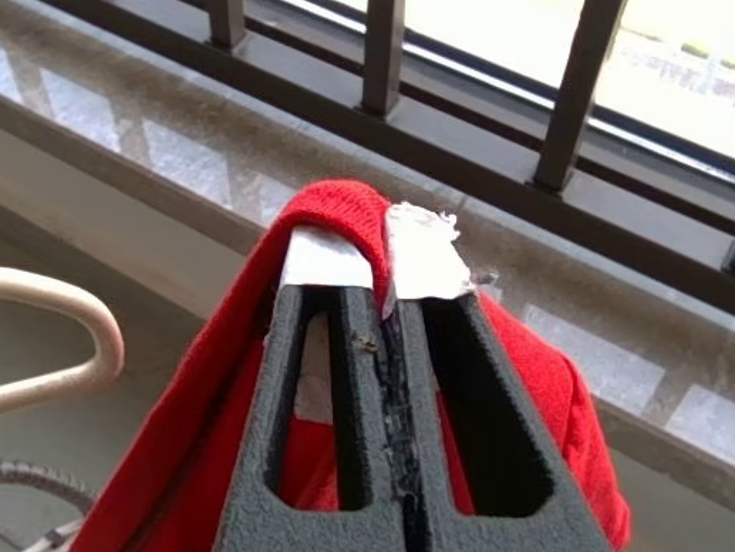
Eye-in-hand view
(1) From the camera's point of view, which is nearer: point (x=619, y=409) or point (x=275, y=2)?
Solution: Point (x=619, y=409).
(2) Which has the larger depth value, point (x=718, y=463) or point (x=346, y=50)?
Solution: Point (x=346, y=50).
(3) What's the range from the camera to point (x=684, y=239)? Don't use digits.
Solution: Twenty-three inches.
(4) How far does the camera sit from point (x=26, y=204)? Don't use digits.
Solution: Thirty-seven inches.
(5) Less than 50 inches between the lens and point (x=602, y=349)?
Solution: Yes.
